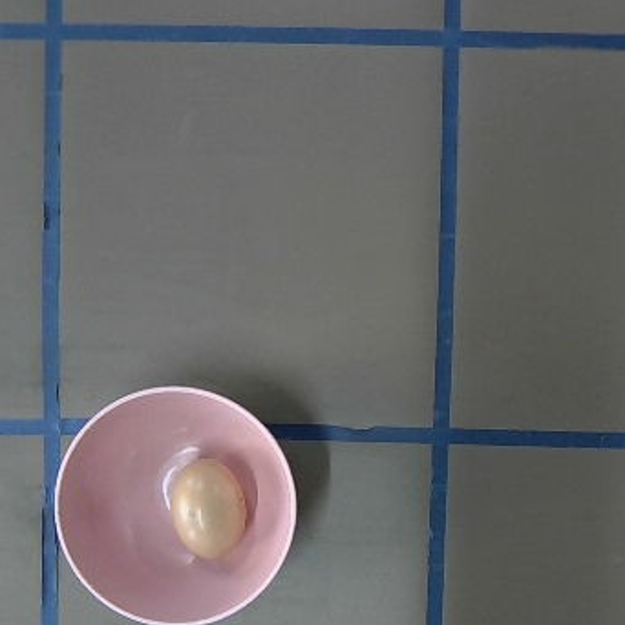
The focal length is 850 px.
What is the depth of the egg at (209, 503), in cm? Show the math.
Actual span ≈ 6.1 cm
Endpoints: (209, 457), (209, 560)
Span in pixels = 560 − 457 = 103 px
Depth = focal length × actual span ÷ span in pixels = 850 × 6.1 ÷ 103 = 50.3 cm
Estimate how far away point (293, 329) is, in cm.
51.6
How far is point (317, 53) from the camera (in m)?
0.506
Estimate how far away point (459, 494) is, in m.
0.519
